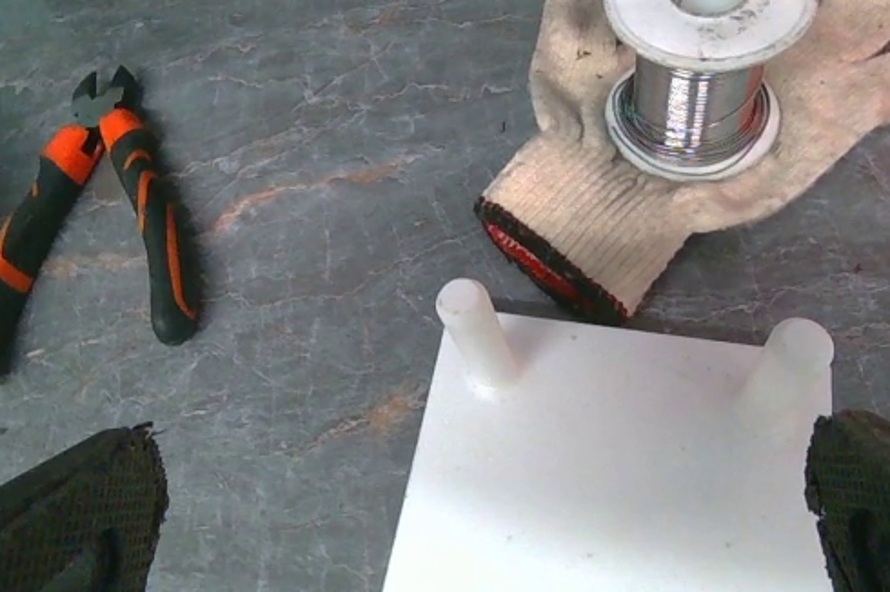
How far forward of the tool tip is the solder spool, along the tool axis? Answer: 15.8 centimetres
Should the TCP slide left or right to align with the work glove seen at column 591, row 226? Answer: right
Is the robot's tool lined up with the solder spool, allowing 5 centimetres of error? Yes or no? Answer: no
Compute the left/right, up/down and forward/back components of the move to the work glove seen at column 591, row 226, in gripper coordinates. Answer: 4.2 centimetres to the right, 4.1 centimetres down and 14.7 centimetres forward
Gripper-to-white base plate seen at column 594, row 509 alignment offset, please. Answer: 3.7 centimetres to the right and 9.3 centimetres down
